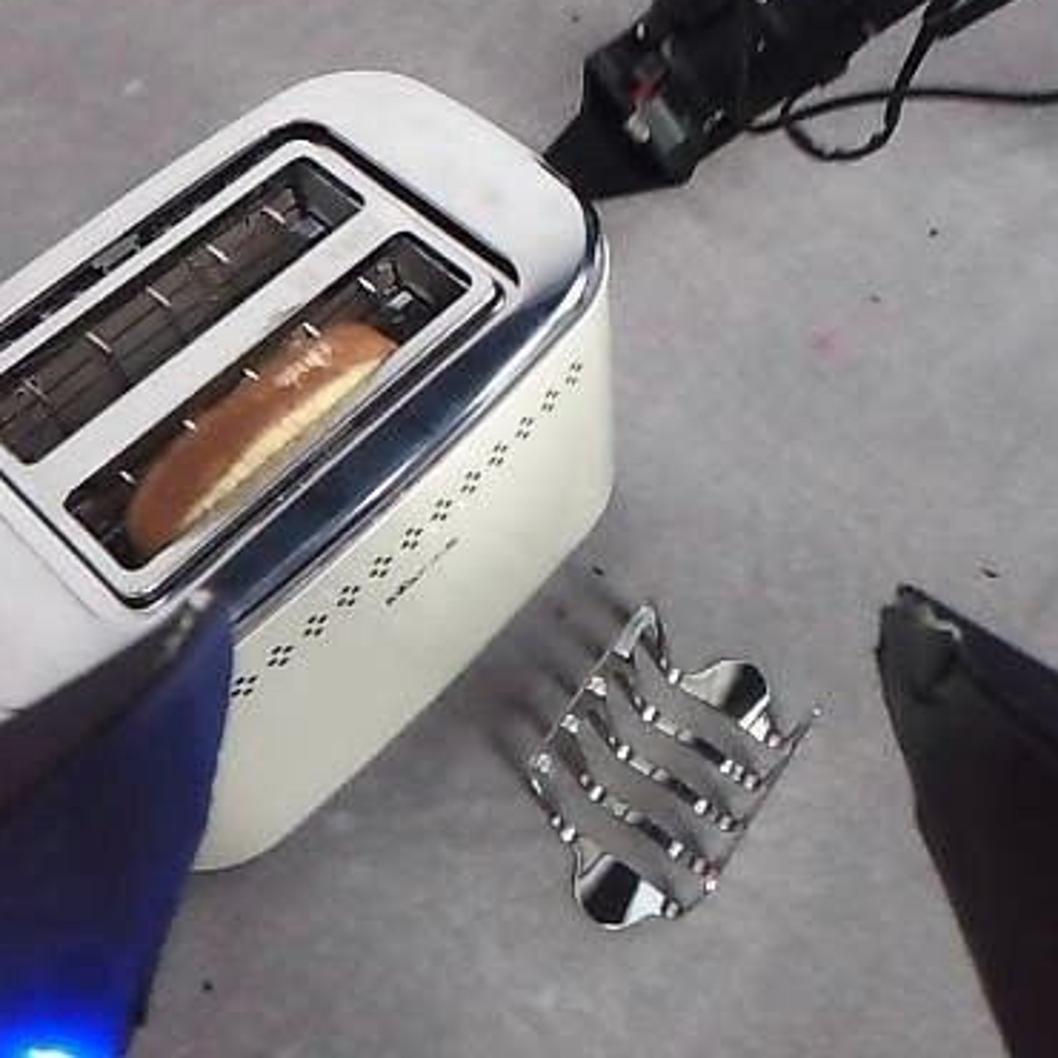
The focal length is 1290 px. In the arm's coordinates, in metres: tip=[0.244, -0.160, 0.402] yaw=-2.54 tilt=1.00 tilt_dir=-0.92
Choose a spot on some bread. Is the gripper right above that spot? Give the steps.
Bread: at (313, 373)
Going straight down, the gripper lands: below the picture
Error right in the picture: about -0.093 m
Error up in the picture: about 0.185 m
Picture right, in the arm's axes = (cos(yaw), sin(yaw)) = (cos(-2.54), sin(-2.54)) = (-0.824, -0.566)
Picture up, in the arm's axes = (-sin(yaw), cos(yaw)) = (0.566, -0.824)
Move = error right * picture right + error up * picture up = -0.093 * (-0.824, -0.566) + 0.185 * (0.566, -0.824) = (0.181, -0.100) m
Target = tip + move = (0.244, -0.160) + (0.181, -0.100) = (0.425, -0.260) m
Distance to move = sqrt(0.181^2 + (-0.100)^2) = 0.207 m
Lined up (within 0.02 m)? 0.207 >= 0.02, so no
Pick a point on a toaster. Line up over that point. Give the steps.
Toaster: at (361, 559)
Going straight down, the gripper lands: below the picture
Error right in the picture: about -0.078 m
Error up in the picture: about 0.131 m
Picture right, in the arm's axes = (cos(yaw), sin(yaw)) = (cos(-2.54), sin(-2.54)) = (-0.824, -0.566)
Picture up, in the arm's axes = (-sin(yaw), cos(yaw)) = (0.566, -0.824)
Move = error right * picture right + error up * picture up = -0.078 * (-0.824, -0.566) + 0.131 * (0.566, -0.824) = (0.138, -0.064) m
Target = tip + move = (0.244, -0.160) + (0.138, -0.064) = (0.382, -0.224) m
Distance to move = sqrt(0.138^2 + (-0.064)^2) = 0.152 m
Lined up already (within 0.02 m)? 0.152 >= 0.02, so no
